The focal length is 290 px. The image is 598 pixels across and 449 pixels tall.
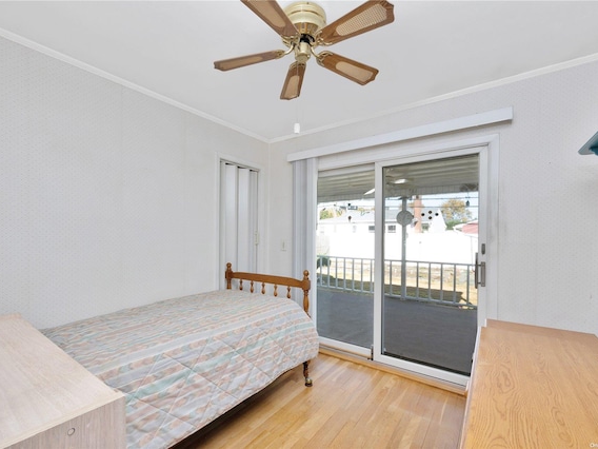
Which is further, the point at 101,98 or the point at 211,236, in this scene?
the point at 211,236

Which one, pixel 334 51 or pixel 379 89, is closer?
pixel 334 51

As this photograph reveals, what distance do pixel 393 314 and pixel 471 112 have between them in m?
1.87

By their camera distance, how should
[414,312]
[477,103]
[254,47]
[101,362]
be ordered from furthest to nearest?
[414,312] → [477,103] → [254,47] → [101,362]

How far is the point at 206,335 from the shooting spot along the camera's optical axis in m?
1.69

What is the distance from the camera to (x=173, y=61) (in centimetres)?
193

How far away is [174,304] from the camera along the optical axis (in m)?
2.31

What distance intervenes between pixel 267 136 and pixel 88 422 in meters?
3.10

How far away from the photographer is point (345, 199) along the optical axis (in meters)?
3.17

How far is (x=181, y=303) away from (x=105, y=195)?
1004mm

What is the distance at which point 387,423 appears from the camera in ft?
6.36

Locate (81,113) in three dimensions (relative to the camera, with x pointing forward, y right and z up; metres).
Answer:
(1.96, -1.51, 0.77)

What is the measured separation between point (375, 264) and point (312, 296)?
0.79 meters

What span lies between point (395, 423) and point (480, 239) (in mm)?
1485

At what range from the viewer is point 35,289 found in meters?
1.74

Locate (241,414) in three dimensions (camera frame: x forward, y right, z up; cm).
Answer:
(201, -40, -133)

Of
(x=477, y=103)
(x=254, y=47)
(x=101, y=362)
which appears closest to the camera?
(x=101, y=362)

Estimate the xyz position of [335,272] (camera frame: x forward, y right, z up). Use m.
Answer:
(3.28, 0.41, -0.54)

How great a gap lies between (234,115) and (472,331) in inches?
113

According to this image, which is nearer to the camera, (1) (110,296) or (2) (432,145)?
(1) (110,296)

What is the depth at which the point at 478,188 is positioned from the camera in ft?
7.72

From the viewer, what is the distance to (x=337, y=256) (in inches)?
127

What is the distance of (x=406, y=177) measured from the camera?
8.88ft
